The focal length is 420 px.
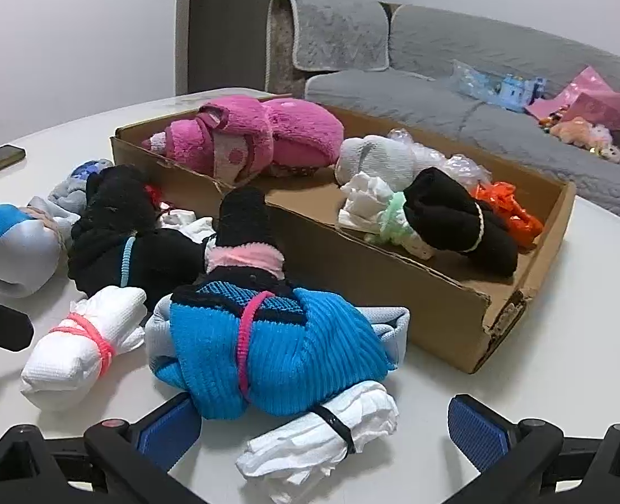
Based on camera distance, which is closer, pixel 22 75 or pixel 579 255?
pixel 579 255

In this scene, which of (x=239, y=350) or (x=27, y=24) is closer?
(x=239, y=350)

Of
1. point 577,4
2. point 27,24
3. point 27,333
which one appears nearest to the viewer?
point 27,333

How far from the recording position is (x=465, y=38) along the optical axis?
1.464m

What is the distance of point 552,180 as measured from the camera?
30.7cm

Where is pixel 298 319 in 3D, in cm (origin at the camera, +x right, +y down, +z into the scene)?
(-0.4, 2.2, 13.7)

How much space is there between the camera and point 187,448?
0.365ft

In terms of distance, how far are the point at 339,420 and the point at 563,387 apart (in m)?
0.133

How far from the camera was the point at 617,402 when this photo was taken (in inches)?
6.37

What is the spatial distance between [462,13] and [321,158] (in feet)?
5.485

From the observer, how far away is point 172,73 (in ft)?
5.189

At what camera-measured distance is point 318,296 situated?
14.5 cm

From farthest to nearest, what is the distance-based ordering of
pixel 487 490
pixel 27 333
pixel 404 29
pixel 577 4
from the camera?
pixel 404 29 → pixel 577 4 → pixel 27 333 → pixel 487 490

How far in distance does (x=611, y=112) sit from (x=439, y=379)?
4.230 feet

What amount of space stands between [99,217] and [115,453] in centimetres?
16.6

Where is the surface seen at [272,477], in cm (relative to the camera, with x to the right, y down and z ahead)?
(-1.1, 6.4, 10.6)

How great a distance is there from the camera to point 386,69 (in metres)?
1.672

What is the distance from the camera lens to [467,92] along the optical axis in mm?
1314

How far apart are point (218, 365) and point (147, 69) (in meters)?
1.690

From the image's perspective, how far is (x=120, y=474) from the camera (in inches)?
2.53

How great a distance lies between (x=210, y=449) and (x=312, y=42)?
4.872ft

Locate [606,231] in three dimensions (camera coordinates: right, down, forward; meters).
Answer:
(0.300, -0.031, 0.344)

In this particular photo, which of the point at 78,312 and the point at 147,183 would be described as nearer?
the point at 78,312
